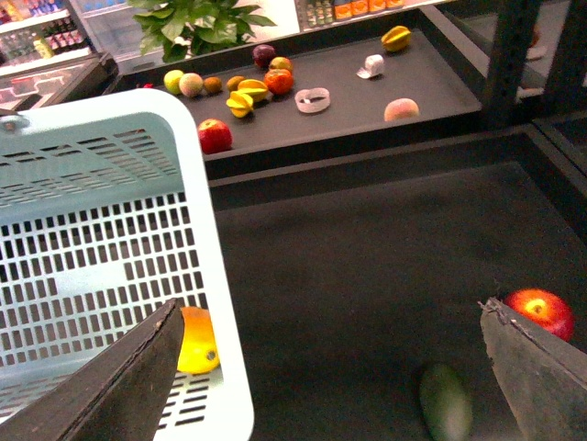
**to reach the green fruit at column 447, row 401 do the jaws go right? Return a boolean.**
True

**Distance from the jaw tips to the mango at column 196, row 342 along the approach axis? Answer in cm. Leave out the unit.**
18.3

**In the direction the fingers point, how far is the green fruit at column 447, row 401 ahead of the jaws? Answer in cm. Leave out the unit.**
19.1

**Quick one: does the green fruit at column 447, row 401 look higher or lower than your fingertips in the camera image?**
Lower

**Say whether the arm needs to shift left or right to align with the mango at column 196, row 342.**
left

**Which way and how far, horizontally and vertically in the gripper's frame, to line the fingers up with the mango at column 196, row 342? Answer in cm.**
left: 10.7, down: 21.7

